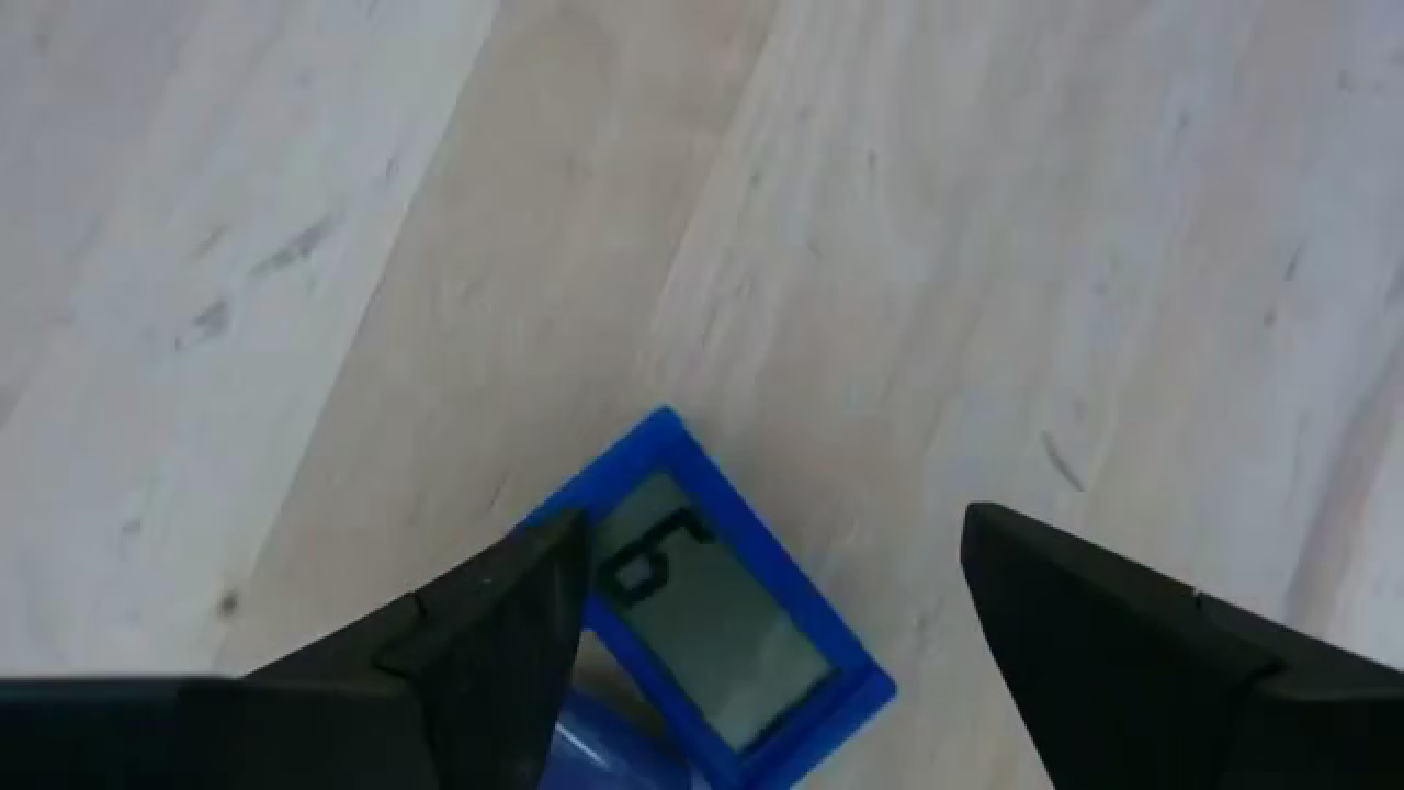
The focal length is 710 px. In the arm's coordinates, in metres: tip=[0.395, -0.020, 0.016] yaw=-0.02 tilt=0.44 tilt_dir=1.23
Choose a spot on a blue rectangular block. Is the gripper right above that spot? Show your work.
Blue rectangular block: at (736, 626)
Spot straight below the gripper: (760, 520)
Gap right in the image: about -0.004 m
Gap up in the image: about -0.017 m
Image right, in the arm's axes = (cos(yaw), sin(yaw)) = (cos(-0.02), sin(-0.02)) = (1.000, -0.020)
Image up, in the arm's axes = (-sin(yaw), cos(yaw)) = (0.020, 1.000)
Move = gap right * image right + gap up * image up = -0.004 * (1.000, -0.020) + (-0.017) * (0.020, 1.000) = (-0.004, -0.017) m
Target = tip + move = (0.395, -0.020) + (-0.004, -0.017) = (0.391, -0.037) m
Distance to move = sqrt((-0.004)^2 + (-0.017)^2) = 0.017 m
Lined up (within 0.02 m)? 0.017 < 0.02, so yes
